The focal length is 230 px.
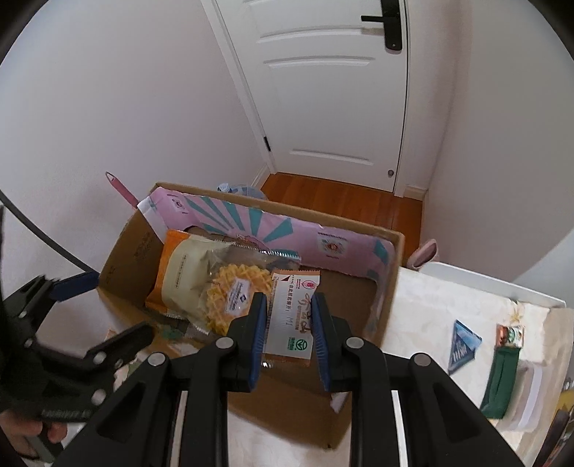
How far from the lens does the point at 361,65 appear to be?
2.198 ft

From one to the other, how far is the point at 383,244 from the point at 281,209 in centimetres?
9.3

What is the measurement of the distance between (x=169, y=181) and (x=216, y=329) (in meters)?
0.788

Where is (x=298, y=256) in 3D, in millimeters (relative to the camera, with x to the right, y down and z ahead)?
(12, 25, 249)

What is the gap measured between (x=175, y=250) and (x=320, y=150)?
3.560 ft

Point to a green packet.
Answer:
(501,375)

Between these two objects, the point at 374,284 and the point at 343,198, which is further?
the point at 343,198

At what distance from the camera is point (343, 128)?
0.989m

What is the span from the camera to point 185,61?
0.656 metres

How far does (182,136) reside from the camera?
803mm

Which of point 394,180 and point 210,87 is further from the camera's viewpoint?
point 394,180

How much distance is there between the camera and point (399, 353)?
0.633ft

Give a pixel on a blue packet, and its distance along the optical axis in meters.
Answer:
(462, 345), 0.172 meters

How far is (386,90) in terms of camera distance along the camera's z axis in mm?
718

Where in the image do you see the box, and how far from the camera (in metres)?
[391, 271], 0.153 metres

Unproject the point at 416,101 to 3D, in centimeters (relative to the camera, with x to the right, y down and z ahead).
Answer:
(52.2, -54.4, 68.7)

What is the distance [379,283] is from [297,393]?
131 millimetres

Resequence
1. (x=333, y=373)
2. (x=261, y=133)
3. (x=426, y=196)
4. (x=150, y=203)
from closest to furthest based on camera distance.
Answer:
1. (x=333, y=373)
2. (x=150, y=203)
3. (x=426, y=196)
4. (x=261, y=133)

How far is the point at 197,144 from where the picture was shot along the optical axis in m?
0.894

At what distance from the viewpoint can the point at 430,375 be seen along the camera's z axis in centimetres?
5.1
